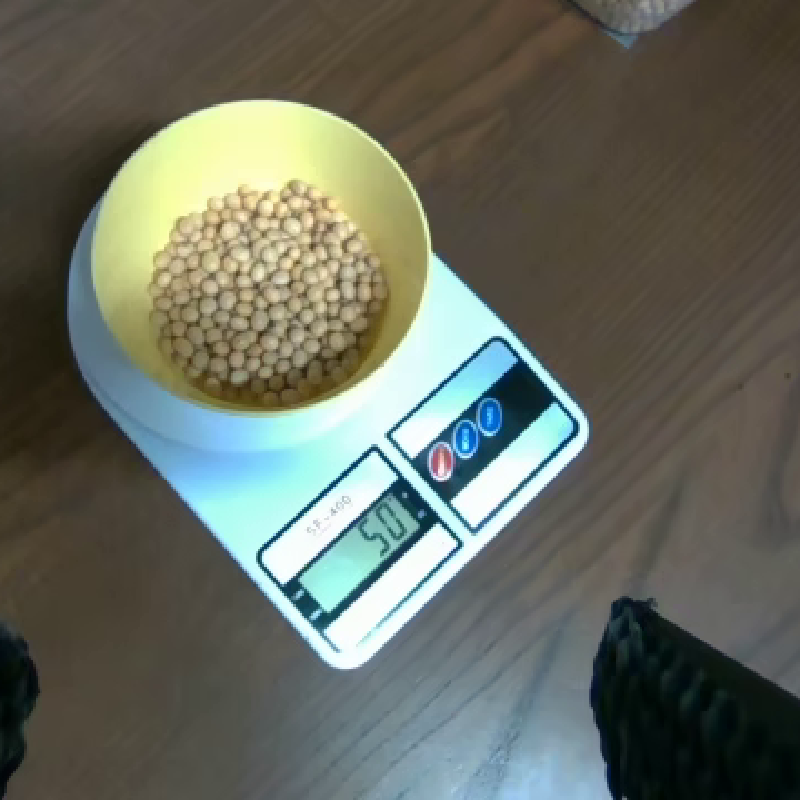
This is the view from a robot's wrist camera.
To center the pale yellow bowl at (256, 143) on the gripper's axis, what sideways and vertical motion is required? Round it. 2 cm to the left / 4 cm up
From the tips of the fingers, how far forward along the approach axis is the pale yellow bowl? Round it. 23 cm
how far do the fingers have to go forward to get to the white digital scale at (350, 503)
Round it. 18 cm
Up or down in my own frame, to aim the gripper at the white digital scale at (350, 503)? down
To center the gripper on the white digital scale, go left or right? right
